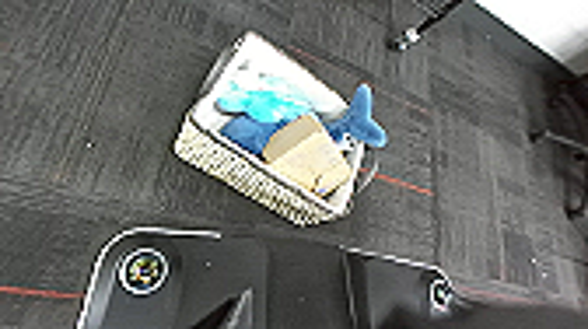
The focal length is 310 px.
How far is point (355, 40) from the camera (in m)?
1.12
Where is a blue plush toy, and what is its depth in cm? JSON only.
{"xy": [358, 117], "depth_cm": 73.9}
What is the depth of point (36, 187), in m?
0.59
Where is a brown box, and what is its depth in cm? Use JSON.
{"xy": [309, 155], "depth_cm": 65.7}
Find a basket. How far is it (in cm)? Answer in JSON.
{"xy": [236, 173], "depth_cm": 68.1}
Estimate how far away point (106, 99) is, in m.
0.68
